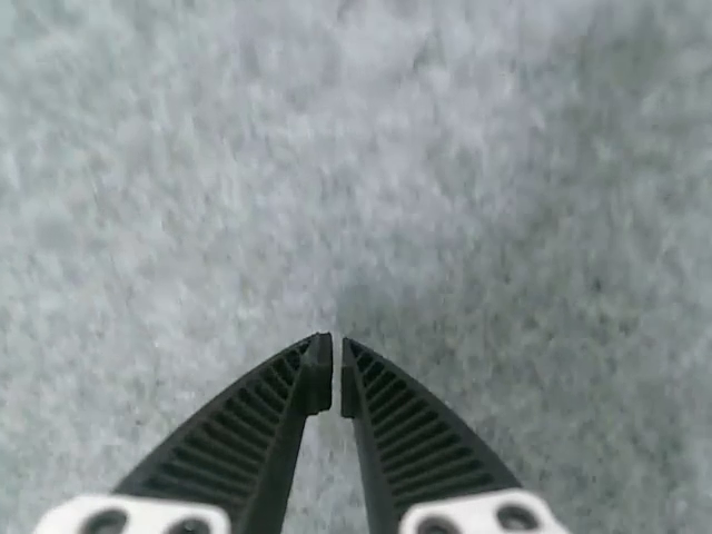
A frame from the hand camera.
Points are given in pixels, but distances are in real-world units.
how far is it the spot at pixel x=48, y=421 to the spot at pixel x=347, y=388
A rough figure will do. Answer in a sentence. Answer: The distance separating the spot at pixel x=48, y=421 and the spot at pixel x=347, y=388 is roughly 9 centimetres.
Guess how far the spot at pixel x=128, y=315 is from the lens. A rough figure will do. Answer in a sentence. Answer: The distance between the lens and the spot at pixel x=128, y=315 is 15 centimetres.
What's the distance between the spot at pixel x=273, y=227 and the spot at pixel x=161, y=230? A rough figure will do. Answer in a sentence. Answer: As the crow flies, the spot at pixel x=273, y=227 to the spot at pixel x=161, y=230 is 3 centimetres.
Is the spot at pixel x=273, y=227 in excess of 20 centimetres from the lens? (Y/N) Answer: N.
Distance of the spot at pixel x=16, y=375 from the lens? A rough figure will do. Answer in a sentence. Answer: Along the camera's viewing axis, the spot at pixel x=16, y=375 is 15 centimetres out.
